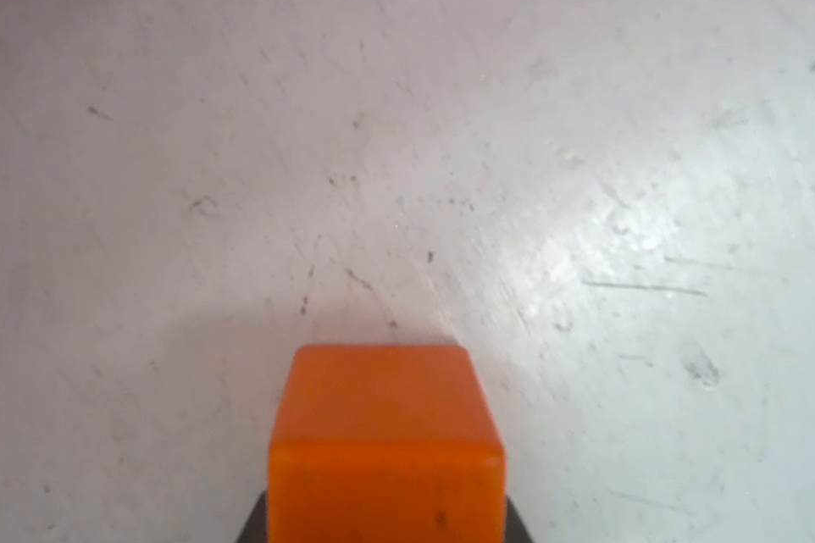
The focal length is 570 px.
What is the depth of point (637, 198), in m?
0.092
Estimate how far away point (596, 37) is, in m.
0.087
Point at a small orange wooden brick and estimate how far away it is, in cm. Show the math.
Pixel: (385, 446)
Opposite edges: (268, 533), (503, 533)
Span in pixels = 503 - 268 = 235 px
Physical span: about 2.9 cm
Distance from the camera = focal length * physical span / span in pixels = 570 * 2.9 / 235 = 7.0 cm
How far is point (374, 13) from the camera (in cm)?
8.5
